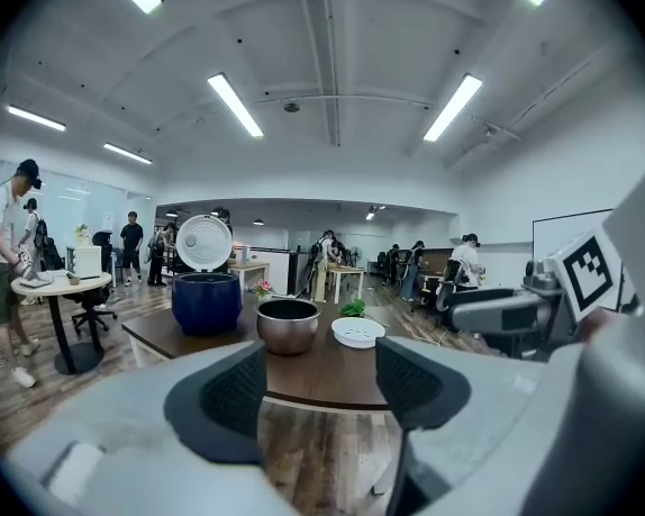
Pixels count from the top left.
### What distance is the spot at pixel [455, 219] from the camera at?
Depth: 2.99 m.

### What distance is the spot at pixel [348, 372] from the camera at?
Depth: 0.44 m.

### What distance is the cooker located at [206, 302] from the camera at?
Depth: 0.52 m.

